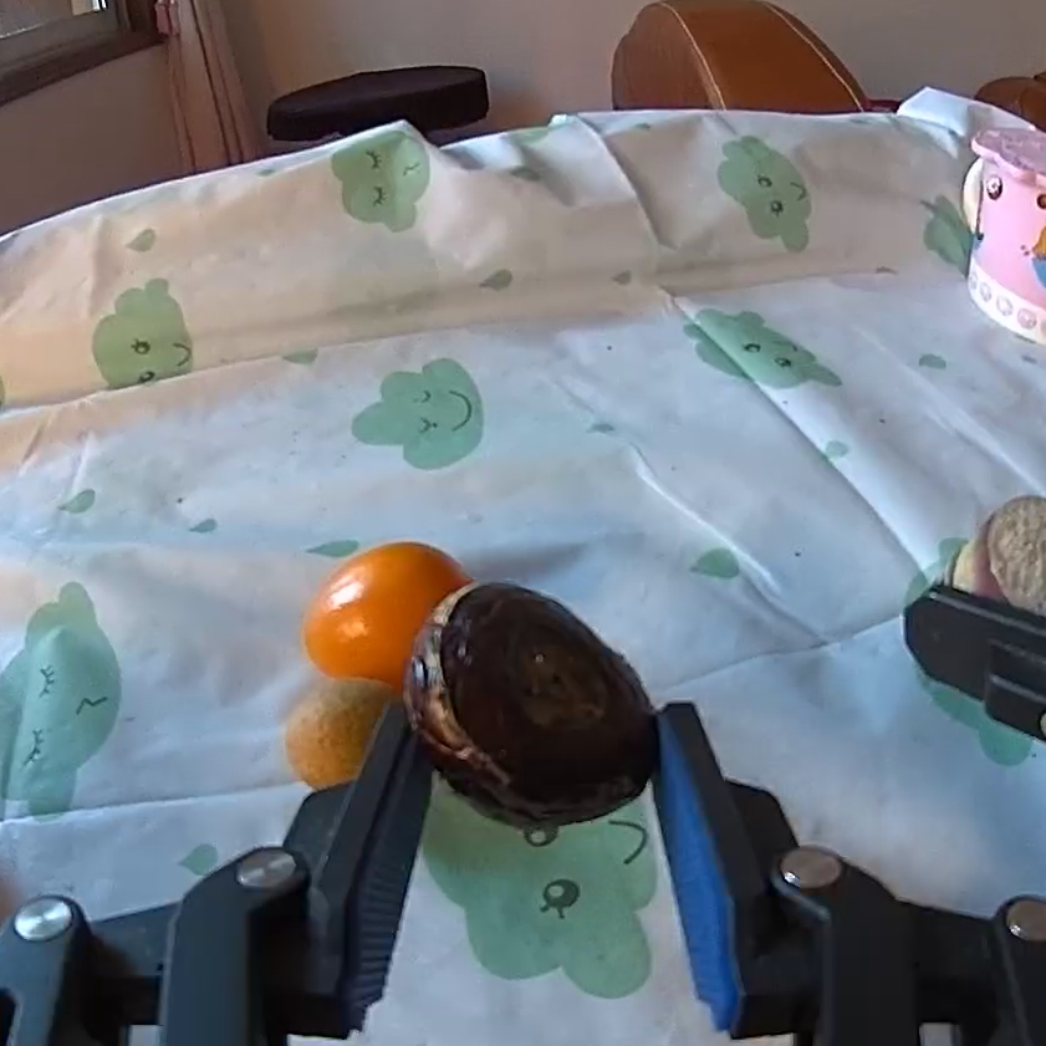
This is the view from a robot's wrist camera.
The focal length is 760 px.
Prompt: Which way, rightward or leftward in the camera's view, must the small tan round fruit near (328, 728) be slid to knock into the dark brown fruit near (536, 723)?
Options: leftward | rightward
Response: rightward

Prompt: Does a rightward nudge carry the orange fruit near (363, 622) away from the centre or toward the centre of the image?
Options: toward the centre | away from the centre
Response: toward the centre

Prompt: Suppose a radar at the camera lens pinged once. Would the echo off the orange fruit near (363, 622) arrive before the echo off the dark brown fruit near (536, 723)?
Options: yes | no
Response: no

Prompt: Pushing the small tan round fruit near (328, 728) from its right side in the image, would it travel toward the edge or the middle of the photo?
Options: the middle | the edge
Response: the edge

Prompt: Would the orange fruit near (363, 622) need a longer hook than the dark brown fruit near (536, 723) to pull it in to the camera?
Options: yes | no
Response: yes

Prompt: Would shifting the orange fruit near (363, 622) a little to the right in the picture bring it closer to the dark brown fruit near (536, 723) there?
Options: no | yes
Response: yes

